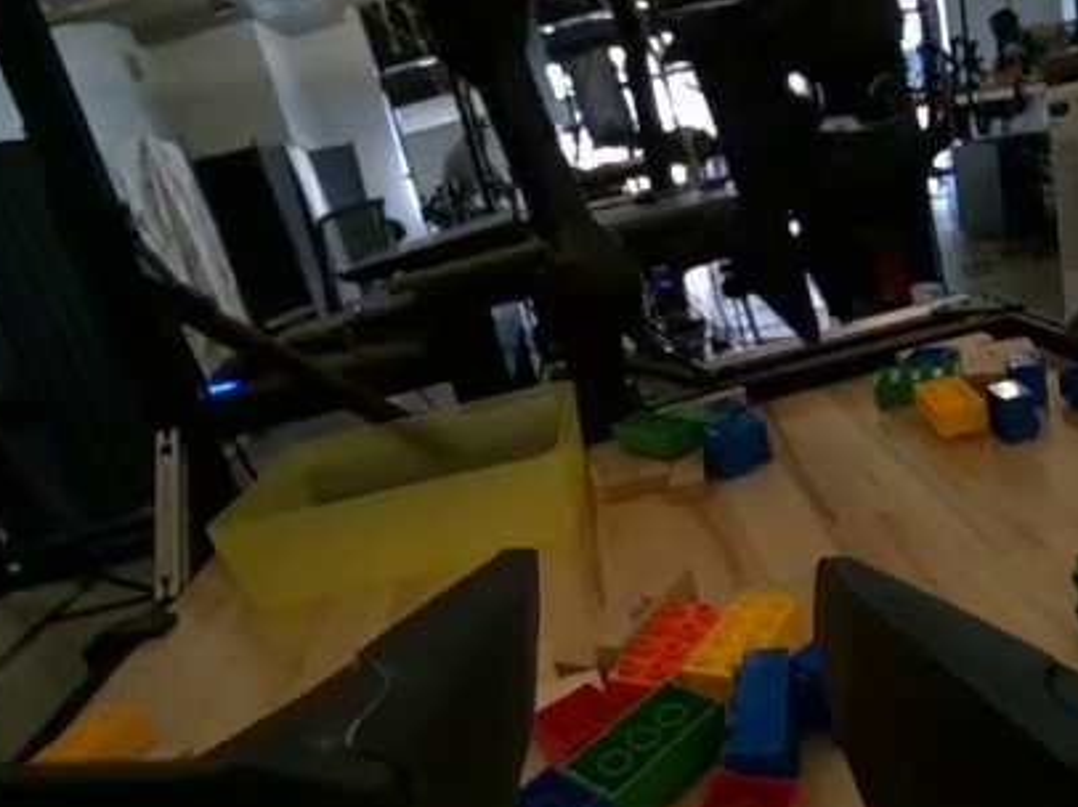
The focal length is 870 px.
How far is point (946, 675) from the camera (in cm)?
7.4
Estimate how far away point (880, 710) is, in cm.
8.7
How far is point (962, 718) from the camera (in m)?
0.071
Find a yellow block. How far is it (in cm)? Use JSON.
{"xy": [760, 622], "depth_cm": 40.3}
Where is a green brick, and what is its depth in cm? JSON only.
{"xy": [654, 752], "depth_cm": 33.2}
